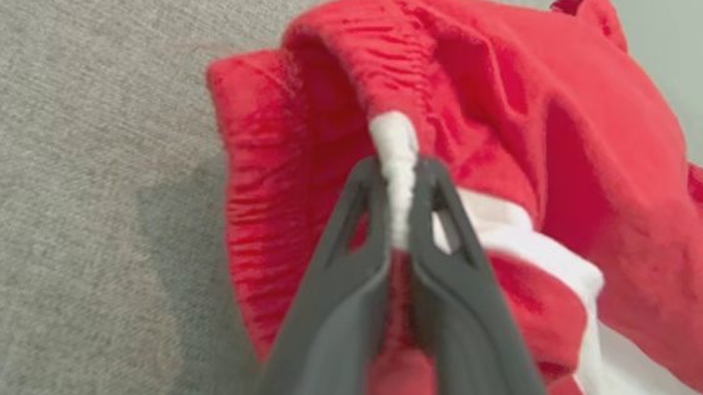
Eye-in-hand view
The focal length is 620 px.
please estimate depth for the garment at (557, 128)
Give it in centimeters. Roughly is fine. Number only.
13

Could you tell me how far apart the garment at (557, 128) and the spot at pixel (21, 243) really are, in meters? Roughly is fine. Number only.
0.11

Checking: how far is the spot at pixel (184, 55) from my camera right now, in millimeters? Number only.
161

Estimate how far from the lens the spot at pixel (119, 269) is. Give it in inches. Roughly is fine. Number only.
5

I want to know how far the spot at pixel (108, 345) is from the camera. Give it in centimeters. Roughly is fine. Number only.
12

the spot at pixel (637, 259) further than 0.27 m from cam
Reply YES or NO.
NO

